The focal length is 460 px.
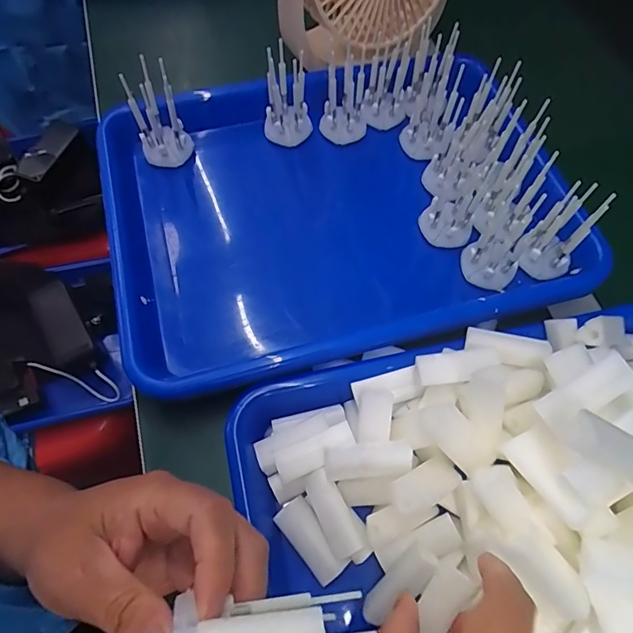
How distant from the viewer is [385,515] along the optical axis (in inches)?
9.61

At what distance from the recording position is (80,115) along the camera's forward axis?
34.95 inches

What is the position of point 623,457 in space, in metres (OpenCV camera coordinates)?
(0.129, 0.059, 0.192)

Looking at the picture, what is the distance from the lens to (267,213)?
1.343 feet

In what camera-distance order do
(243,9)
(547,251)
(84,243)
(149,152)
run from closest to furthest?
(547,251) → (149,152) → (243,9) → (84,243)

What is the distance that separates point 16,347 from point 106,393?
132 mm

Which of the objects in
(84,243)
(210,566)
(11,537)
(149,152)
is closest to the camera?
(210,566)

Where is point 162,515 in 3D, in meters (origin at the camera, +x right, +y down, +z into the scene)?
(-0.063, 0.082, 0.190)

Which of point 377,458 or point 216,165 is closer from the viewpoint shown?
point 377,458

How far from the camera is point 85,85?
0.830 metres

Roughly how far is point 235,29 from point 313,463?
22.29 inches

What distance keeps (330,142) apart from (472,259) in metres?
0.157

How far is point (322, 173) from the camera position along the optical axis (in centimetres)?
40.3

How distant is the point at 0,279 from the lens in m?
0.686

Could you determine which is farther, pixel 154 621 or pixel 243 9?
pixel 243 9

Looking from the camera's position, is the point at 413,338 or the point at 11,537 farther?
the point at 413,338

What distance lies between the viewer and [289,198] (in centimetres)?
40.9

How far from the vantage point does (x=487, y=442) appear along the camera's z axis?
0.242 m

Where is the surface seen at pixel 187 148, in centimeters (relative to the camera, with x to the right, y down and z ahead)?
(-10.3, -13.4, 36.6)

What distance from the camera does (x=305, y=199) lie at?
41.2cm

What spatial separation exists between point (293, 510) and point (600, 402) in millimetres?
169

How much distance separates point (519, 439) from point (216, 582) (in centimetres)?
15.8

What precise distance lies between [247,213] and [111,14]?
0.940ft
